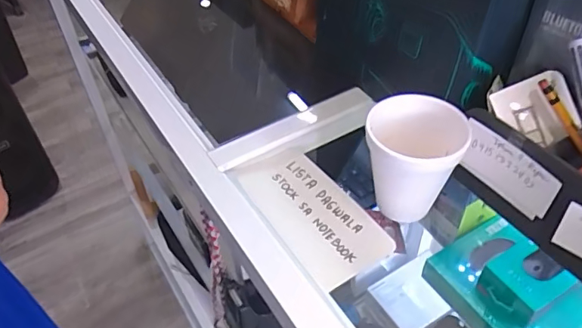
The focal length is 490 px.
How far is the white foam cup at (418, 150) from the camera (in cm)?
40.4
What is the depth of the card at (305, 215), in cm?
44.6
